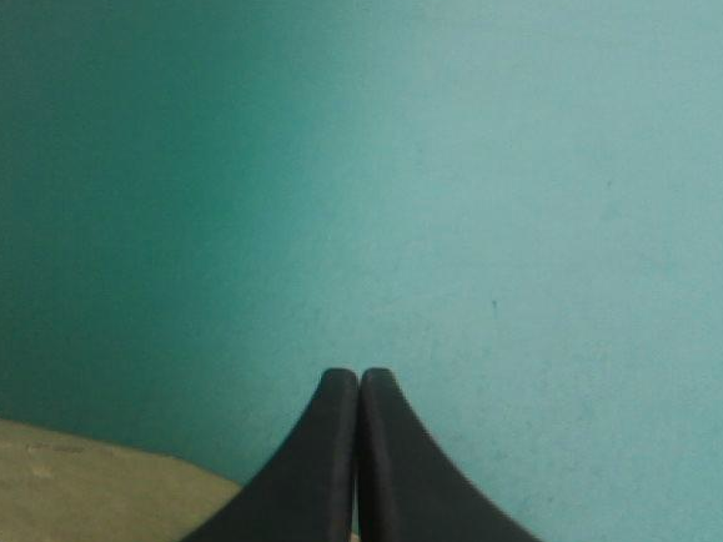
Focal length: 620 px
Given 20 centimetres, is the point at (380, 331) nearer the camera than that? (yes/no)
No

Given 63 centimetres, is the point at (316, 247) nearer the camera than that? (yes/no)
Yes

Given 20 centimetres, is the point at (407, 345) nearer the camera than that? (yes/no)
No

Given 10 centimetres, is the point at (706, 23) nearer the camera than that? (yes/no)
No

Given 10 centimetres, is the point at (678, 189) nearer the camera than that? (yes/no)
No

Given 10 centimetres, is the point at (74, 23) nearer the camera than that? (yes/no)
No

